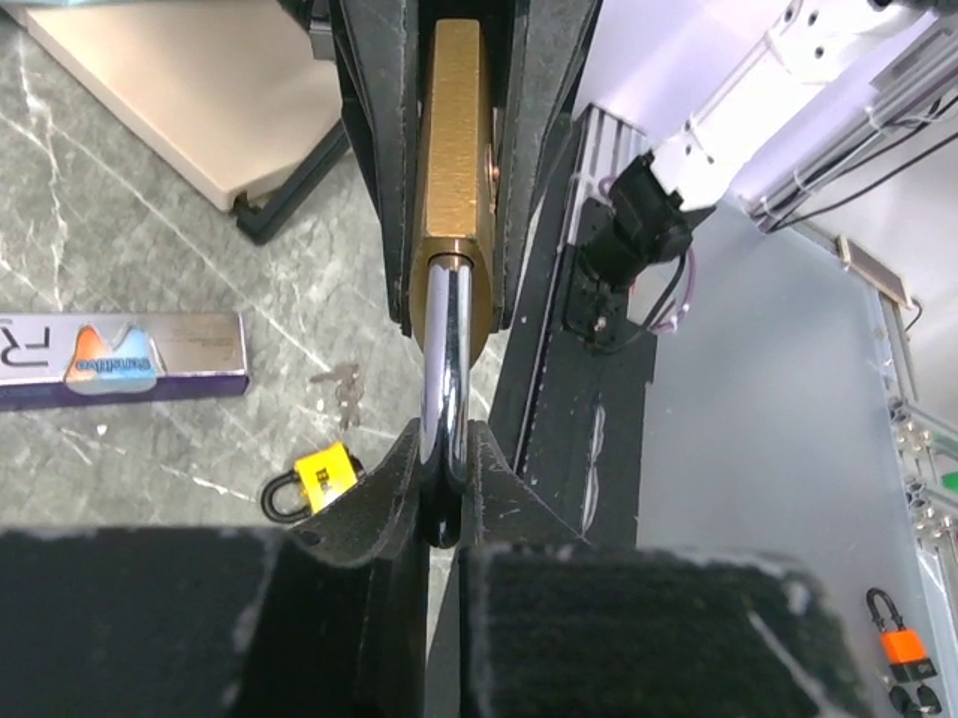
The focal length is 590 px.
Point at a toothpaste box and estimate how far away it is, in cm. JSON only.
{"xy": [62, 359], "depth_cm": 34.8}
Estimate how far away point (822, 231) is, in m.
0.92
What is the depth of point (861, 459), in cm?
69.3
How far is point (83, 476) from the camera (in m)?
0.36
